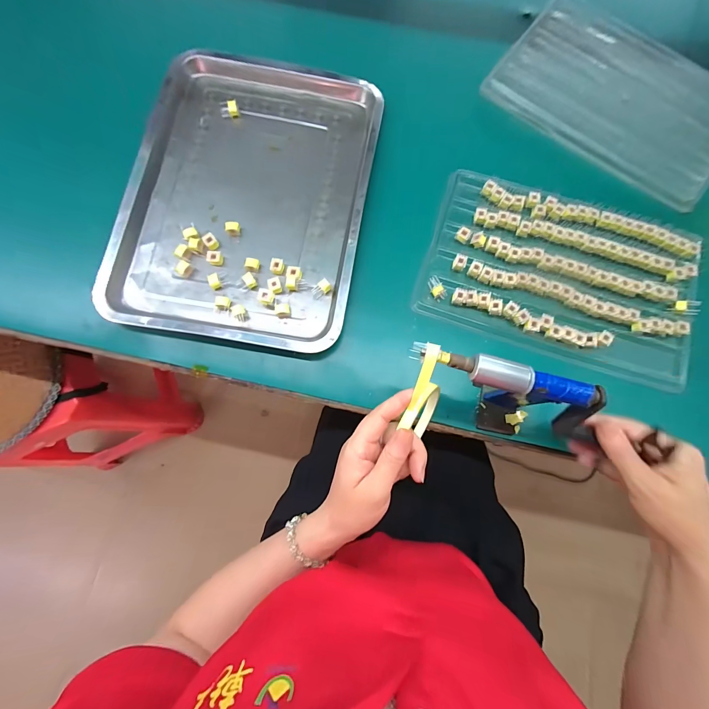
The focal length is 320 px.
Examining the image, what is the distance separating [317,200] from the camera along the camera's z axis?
1.384ft

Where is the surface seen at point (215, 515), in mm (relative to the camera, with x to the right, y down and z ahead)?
(-467, 539, 1087)

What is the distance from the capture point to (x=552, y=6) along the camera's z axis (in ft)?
1.51

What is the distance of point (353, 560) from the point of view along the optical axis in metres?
0.30

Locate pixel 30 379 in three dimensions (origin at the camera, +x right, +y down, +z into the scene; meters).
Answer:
(-0.701, 0.054, 0.700)

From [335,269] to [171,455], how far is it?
926 mm

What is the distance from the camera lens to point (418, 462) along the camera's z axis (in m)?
0.27

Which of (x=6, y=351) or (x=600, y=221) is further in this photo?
(x=6, y=351)

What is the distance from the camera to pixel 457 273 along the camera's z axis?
1.333 ft

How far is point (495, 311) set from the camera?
1.250 ft

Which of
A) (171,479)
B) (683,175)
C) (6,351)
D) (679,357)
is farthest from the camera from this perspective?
(171,479)

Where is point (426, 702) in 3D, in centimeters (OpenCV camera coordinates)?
(4.0, 19.5, 18.1)

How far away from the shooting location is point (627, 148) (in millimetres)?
443

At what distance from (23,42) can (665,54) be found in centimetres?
134.3

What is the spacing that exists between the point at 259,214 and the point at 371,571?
0.42 meters

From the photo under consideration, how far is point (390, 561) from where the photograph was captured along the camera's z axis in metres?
0.30

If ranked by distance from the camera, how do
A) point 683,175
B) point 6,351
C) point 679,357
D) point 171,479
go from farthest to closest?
point 171,479 → point 6,351 → point 683,175 → point 679,357

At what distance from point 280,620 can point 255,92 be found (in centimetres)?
59.3

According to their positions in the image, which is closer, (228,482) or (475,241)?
(475,241)

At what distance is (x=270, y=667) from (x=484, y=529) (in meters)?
0.33

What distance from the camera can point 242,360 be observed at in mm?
387

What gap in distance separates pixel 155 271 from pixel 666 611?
2.013 feet

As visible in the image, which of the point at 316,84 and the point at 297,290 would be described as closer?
the point at 297,290
